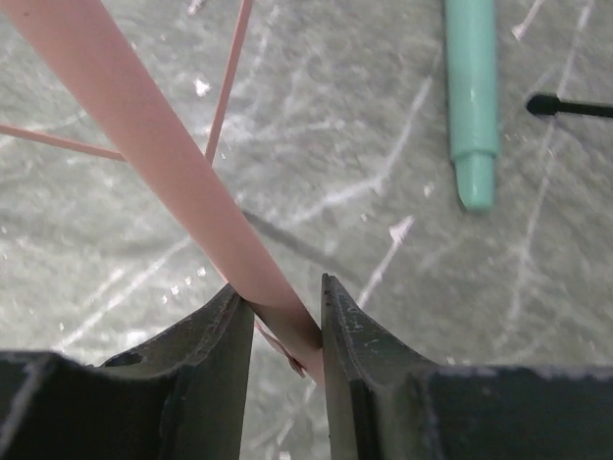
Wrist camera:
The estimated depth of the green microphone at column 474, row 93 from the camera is 290 mm.
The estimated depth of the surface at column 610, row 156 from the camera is 313 mm.
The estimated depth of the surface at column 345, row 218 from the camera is 294 mm.
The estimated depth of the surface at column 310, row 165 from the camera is 302 mm.
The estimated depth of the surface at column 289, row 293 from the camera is 124 mm.
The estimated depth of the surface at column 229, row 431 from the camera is 94 mm.
